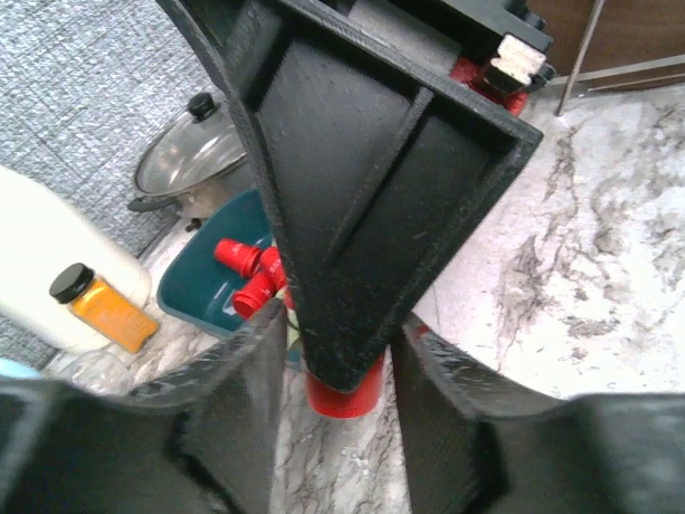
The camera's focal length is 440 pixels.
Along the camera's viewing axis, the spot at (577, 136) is 41 cm out.
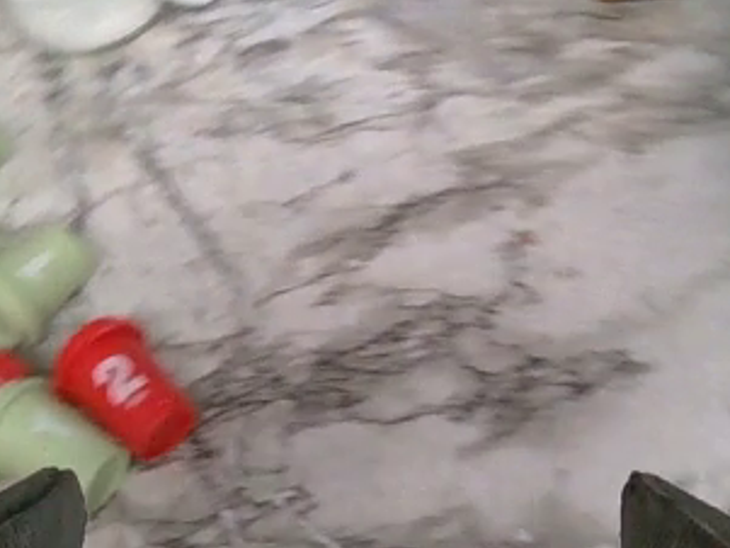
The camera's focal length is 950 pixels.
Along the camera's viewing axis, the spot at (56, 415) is 30 cm out.
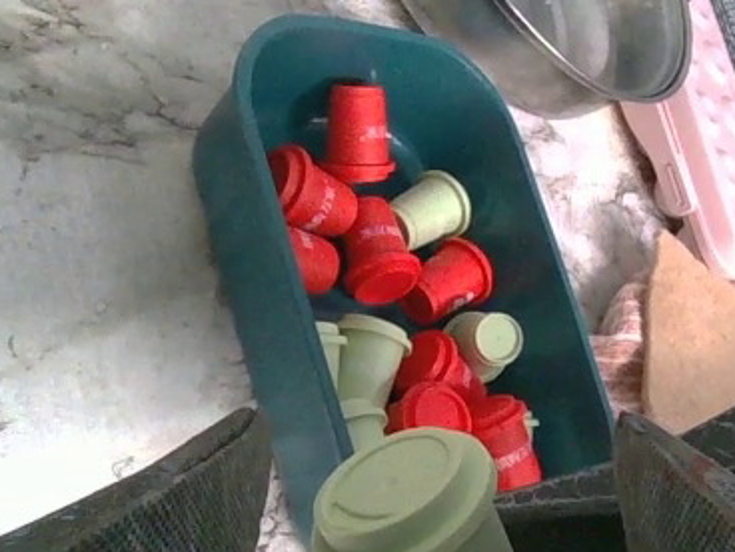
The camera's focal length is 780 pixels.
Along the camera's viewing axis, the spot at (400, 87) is 39 cm out.
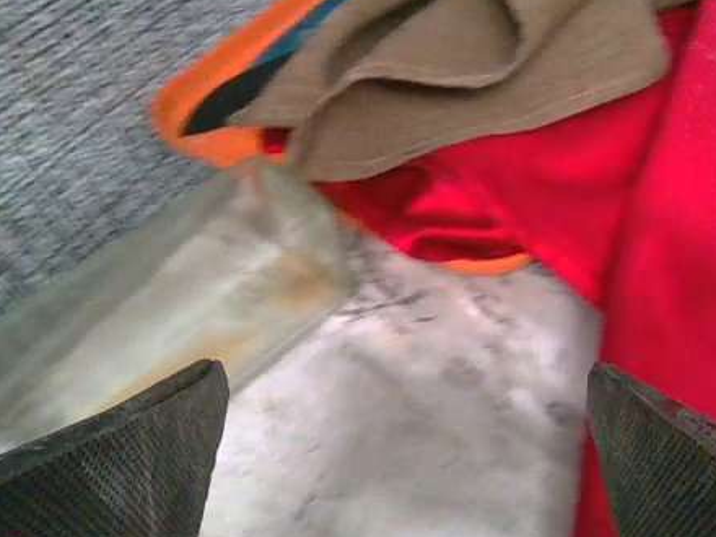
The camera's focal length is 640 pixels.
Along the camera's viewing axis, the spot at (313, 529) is 20 cm out.
